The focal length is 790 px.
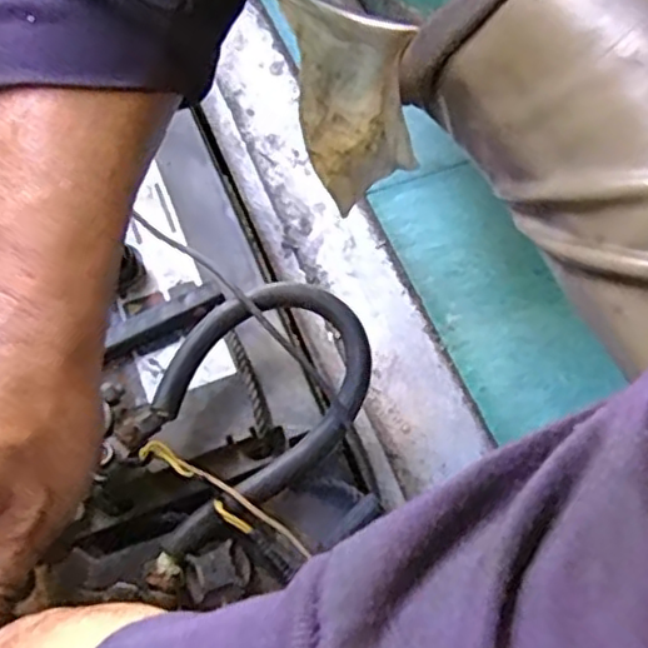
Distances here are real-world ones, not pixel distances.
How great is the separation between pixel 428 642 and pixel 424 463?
41.4cm

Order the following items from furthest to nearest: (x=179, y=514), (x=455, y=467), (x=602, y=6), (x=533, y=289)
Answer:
(x=533, y=289)
(x=455, y=467)
(x=179, y=514)
(x=602, y=6)

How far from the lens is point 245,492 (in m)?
0.420

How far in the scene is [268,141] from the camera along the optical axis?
641 millimetres

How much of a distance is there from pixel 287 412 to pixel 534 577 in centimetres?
35.3

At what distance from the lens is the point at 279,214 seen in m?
0.609

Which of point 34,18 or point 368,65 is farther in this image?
point 368,65

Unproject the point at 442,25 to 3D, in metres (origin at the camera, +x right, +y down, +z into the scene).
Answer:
(0.040, -0.100, 0.262)

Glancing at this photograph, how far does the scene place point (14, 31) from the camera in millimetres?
278

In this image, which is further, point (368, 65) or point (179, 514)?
point (179, 514)

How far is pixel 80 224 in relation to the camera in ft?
0.921

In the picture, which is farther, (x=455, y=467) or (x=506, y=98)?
(x=455, y=467)

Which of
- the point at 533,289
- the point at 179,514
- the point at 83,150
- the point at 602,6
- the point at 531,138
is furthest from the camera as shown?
the point at 533,289

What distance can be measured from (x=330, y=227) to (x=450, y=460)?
20.2 centimetres

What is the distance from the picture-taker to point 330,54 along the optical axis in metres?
0.337

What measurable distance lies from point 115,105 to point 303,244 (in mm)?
316

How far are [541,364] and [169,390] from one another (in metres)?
0.258

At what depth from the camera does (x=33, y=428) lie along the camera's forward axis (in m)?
0.270

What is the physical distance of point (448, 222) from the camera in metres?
0.597

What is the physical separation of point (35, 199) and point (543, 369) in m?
0.371

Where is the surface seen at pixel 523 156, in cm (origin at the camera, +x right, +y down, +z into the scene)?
(6.6, -5.5, 25.6)

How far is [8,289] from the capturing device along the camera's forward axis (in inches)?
11.01

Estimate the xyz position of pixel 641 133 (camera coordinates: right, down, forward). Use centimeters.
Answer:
(8.8, -5.3, 21.5)
